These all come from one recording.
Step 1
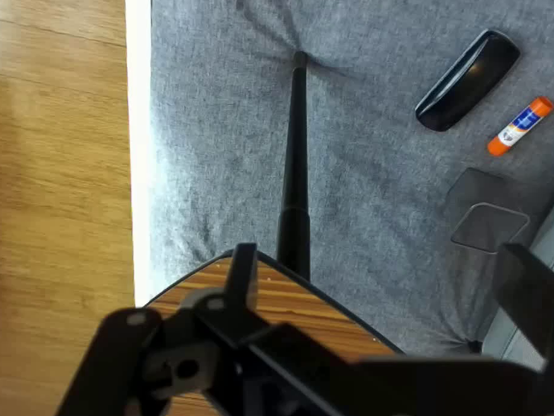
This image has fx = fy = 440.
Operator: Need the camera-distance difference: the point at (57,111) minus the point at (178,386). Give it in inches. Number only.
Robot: 42.6
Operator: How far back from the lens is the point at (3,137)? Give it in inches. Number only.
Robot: 49.1
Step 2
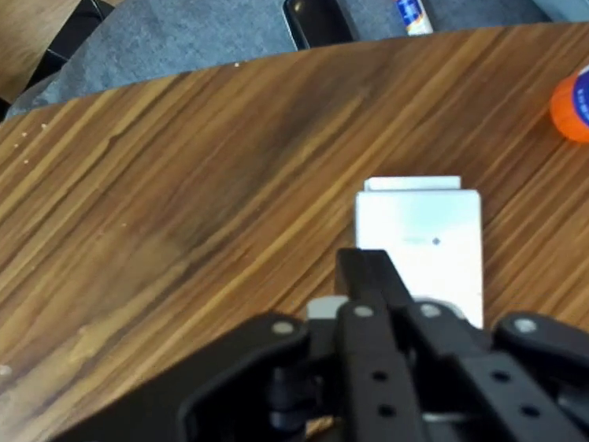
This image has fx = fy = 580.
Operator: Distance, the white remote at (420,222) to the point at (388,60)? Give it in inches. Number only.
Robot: 2.6
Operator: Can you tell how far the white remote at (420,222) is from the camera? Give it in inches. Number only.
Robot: 8.3
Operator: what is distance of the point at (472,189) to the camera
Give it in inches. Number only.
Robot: 8.9
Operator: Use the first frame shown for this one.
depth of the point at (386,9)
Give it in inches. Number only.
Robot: 23.8
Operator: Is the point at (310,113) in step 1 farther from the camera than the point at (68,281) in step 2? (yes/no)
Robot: yes
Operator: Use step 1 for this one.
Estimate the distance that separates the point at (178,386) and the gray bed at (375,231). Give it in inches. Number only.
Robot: 28.9
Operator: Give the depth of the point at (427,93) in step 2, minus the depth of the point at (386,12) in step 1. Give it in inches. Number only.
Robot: -14.8
